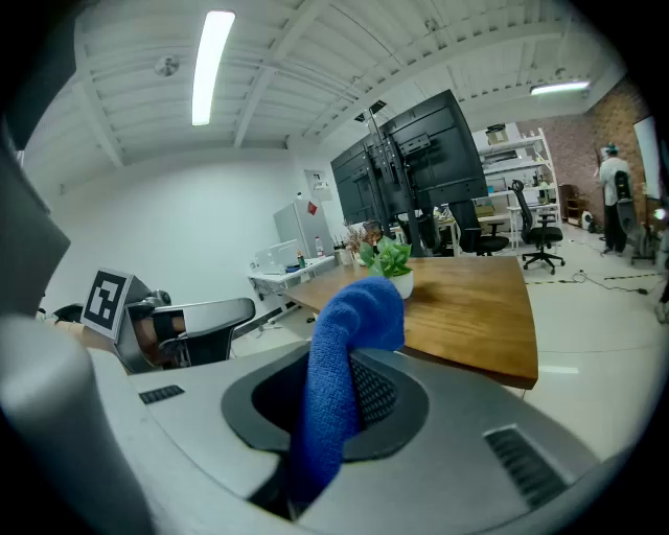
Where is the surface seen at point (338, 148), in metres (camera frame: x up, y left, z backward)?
(2.446, -0.137, -2.838)

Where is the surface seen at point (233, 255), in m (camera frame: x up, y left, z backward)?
(0.146, 1.304, -1.907)

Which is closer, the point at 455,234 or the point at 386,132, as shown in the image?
the point at 386,132

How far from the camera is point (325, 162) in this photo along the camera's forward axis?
266.8cm

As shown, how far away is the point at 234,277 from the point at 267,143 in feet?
7.219

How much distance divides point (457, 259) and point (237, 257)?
7.424 ft

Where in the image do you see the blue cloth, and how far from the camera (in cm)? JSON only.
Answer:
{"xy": [340, 361], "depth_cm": 8.4}

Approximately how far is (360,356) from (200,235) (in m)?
2.349

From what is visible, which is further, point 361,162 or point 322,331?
point 361,162

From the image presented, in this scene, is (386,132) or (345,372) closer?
(345,372)

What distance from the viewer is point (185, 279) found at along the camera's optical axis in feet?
5.065

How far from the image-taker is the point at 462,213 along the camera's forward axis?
5.418 feet

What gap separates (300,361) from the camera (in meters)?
0.080

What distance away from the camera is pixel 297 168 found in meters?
2.361

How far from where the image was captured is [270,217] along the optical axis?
2.173 metres

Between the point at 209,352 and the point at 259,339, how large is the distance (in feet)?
6.550

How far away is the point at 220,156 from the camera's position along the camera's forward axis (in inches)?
68.26

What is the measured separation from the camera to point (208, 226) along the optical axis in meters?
1.711
